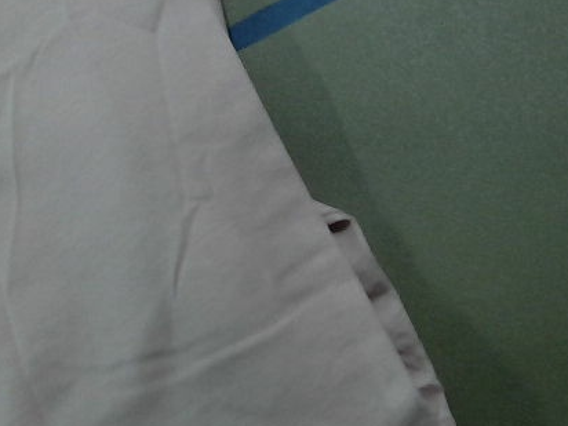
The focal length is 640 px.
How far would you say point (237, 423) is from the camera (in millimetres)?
187

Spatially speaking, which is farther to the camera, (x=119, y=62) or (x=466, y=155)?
(x=119, y=62)

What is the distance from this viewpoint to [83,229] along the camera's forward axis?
0.709ft

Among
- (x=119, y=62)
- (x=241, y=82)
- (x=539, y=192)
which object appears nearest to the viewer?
(x=539, y=192)

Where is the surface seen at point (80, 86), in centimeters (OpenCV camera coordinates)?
(-7.1, -4.5, 22.7)

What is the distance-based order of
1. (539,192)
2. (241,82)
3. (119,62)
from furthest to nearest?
1. (119,62)
2. (241,82)
3. (539,192)

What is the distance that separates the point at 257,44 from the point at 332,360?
0.104 meters

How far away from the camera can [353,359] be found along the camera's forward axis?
0.180 meters

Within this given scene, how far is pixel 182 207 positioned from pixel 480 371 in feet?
0.335

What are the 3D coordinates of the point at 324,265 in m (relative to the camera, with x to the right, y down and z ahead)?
(0.012, 0.015, 0.187)

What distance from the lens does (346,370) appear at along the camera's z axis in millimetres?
180

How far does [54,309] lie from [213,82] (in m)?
0.090

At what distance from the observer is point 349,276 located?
0.184 meters

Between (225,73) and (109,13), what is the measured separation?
0.058 metres

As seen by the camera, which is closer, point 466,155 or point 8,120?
point 466,155

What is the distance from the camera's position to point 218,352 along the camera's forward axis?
193 mm

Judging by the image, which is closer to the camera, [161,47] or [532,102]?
[532,102]

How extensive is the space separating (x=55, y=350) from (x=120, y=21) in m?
0.114

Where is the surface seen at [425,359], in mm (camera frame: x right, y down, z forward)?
(39, 40, 174)

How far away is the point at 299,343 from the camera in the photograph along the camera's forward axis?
0.609 feet

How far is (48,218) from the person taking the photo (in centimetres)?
22.1

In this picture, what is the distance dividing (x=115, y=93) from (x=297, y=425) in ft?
0.409

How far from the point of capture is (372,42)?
19.7cm
